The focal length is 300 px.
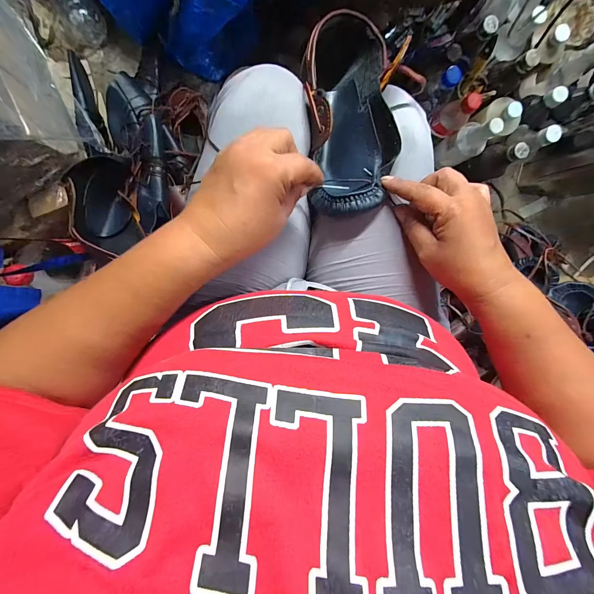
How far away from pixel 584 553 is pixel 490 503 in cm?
4.1

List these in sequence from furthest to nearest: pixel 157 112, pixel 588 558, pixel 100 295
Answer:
1. pixel 157 112
2. pixel 100 295
3. pixel 588 558

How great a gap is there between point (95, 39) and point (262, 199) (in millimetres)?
761

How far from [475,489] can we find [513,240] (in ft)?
2.35

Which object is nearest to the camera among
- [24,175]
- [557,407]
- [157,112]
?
[557,407]

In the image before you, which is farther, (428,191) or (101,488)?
(428,191)

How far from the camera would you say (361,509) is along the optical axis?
0.13m

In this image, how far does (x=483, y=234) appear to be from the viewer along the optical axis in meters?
0.25

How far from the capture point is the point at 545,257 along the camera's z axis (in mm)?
579

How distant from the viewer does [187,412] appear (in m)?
0.14

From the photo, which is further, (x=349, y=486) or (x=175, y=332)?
(x=175, y=332)

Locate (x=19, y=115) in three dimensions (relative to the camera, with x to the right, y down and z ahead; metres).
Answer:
(-0.370, -0.243, 0.396)

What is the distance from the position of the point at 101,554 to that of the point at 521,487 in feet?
0.56

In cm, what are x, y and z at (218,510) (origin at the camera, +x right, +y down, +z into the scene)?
(-3.2, 8.6, 12.3)

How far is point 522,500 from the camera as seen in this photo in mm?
131

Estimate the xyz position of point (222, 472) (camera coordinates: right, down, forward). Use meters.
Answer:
(-0.032, 0.075, 0.130)

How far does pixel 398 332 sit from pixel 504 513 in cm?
11.5

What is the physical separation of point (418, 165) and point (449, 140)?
0.43 m

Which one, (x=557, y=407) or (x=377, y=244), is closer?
(x=557, y=407)

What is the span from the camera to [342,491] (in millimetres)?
134

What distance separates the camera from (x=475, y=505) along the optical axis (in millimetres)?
129

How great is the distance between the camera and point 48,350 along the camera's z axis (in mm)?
204

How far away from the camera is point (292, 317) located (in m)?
0.22
